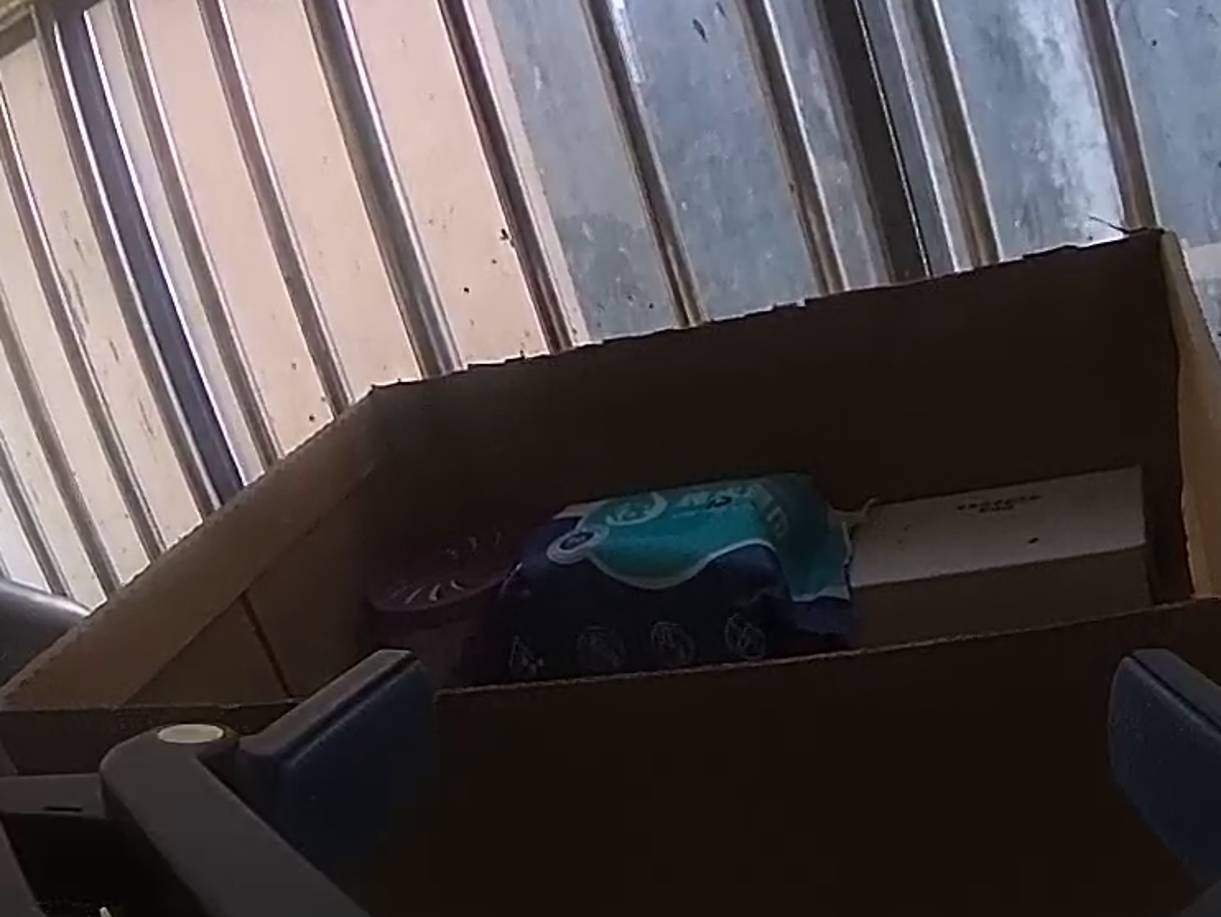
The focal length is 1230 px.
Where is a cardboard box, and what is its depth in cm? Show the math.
Position in the image: (1062, 547)
Endpoints: (852, 581), (1144, 537)
Apparent size = √((1144 - 852)² + (581 - 537)²) = 295 px
True size ≈ 8.9 cm
Depth = focal length · true size / apparent size = 1230 · 8.9 / 295 = 37.1 cm
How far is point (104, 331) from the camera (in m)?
1.197
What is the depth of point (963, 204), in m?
0.883
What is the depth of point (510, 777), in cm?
23.9
